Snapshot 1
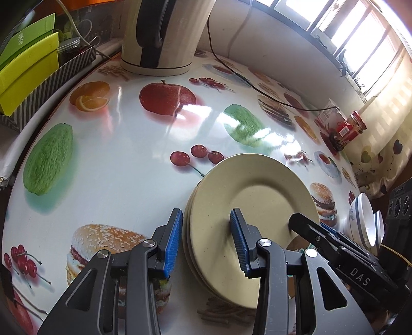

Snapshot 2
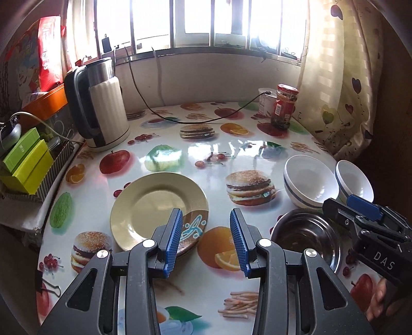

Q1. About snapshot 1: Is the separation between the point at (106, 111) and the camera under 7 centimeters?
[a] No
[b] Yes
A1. a

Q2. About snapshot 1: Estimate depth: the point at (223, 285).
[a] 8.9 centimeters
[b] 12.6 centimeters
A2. a

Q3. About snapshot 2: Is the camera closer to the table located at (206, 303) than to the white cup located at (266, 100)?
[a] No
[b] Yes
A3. b

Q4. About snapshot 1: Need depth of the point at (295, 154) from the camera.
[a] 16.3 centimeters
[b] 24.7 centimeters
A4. b

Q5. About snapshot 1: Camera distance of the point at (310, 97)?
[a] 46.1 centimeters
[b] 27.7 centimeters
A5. a

